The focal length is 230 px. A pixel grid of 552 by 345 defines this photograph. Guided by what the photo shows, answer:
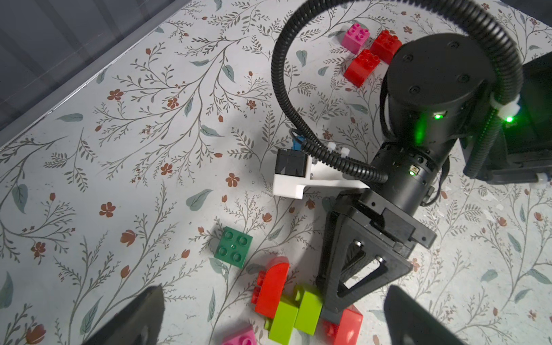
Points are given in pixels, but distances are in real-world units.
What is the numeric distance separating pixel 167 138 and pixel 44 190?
0.467 feet

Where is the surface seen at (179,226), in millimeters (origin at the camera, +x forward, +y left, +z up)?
(258, 110, -57)

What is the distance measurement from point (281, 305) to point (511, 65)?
223 mm

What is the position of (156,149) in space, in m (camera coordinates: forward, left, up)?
(0.283, 0.151, 0.027)

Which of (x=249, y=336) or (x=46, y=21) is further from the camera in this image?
(x=46, y=21)

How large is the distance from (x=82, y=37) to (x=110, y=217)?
0.246 m

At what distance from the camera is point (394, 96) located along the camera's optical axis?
0.164m

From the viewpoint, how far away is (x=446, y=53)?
6.39 inches

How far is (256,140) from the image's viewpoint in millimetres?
303

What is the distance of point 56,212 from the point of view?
0.810 ft

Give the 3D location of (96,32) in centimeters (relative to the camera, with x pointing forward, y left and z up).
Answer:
(31.9, 26.1, 19.1)

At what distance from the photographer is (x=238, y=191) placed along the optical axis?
0.279m

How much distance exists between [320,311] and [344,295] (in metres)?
0.028

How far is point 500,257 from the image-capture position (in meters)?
0.292

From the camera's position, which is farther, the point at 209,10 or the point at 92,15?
the point at 209,10

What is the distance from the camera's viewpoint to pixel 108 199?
0.258 metres

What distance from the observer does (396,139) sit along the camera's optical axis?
0.686 feet

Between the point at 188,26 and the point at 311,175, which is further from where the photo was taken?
the point at 188,26

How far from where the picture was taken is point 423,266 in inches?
10.90

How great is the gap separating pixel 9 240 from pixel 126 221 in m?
0.115

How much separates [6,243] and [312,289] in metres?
0.320

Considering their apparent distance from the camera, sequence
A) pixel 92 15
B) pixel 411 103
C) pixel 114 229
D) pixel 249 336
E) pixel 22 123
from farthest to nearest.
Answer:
1. pixel 92 15
2. pixel 22 123
3. pixel 114 229
4. pixel 249 336
5. pixel 411 103

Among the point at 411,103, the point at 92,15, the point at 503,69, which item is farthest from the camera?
the point at 92,15
